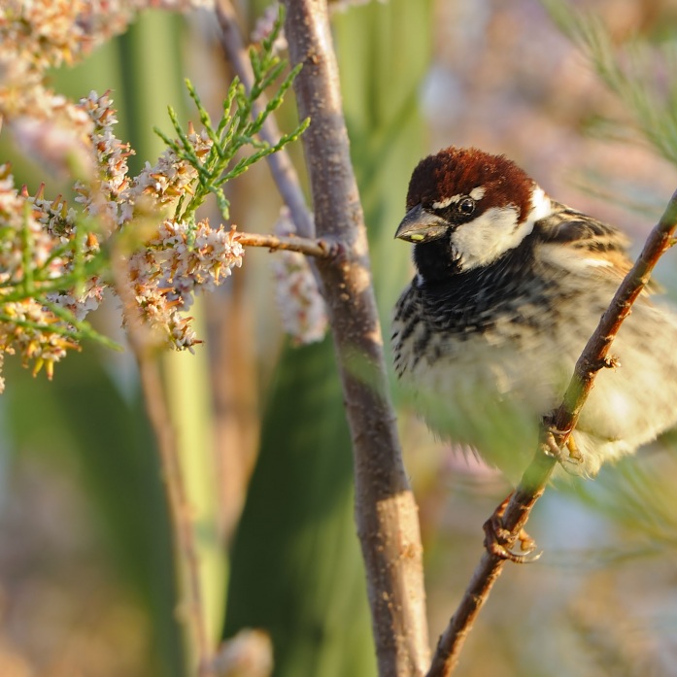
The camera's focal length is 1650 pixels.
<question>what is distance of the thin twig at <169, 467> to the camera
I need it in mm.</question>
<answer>Roughly 349 mm.</answer>
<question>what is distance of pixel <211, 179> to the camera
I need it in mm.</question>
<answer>Roughly 281 mm.</answer>
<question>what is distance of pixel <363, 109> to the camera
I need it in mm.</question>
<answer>Roughly 455 mm.</answer>
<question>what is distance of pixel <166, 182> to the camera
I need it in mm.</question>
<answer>Roughly 282 mm.</answer>
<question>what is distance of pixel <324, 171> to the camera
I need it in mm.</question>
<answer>Roughly 365 mm.</answer>
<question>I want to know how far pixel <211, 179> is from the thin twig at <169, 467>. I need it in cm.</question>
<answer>Roughly 8.9 cm.</answer>
